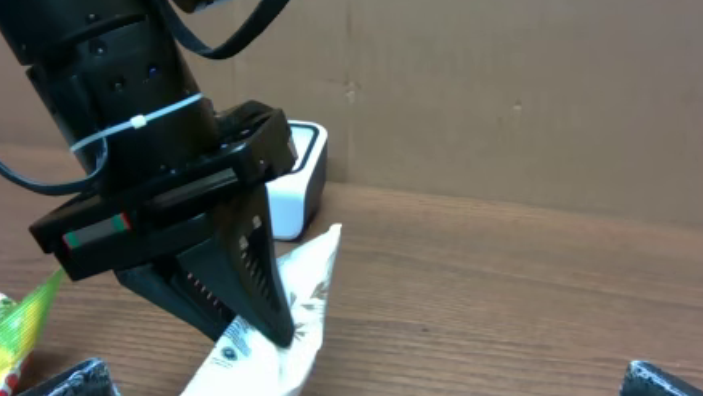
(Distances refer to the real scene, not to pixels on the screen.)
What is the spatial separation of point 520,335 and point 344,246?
192 millimetres

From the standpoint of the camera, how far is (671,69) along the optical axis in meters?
0.519

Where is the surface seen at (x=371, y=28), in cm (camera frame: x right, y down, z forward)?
(2.3, -19.1, 58.4)

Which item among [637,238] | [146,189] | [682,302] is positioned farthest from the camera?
[637,238]

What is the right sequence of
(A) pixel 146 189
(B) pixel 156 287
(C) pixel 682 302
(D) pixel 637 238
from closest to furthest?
(A) pixel 146 189, (B) pixel 156 287, (C) pixel 682 302, (D) pixel 637 238

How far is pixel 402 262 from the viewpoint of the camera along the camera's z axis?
49.1cm

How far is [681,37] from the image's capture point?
0.506 m

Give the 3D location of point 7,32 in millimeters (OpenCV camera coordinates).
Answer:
(-124, -59, 188)

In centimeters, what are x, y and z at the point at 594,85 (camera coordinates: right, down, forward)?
(25.8, -11.9, 54.5)

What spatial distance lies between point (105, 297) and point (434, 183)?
14.93 inches

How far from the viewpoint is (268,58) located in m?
0.630

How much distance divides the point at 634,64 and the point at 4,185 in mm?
733

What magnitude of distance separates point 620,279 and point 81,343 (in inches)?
17.80

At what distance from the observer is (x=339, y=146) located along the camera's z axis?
2.133ft

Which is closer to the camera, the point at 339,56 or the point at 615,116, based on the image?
the point at 615,116

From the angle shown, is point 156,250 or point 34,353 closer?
point 156,250

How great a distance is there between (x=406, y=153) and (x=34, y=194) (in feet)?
1.443

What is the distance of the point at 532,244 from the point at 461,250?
0.078m

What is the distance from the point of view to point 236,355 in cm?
22.7

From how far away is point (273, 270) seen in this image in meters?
0.243

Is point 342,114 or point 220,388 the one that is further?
point 342,114

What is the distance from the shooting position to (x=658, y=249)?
52.2 centimetres

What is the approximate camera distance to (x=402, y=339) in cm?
39.2
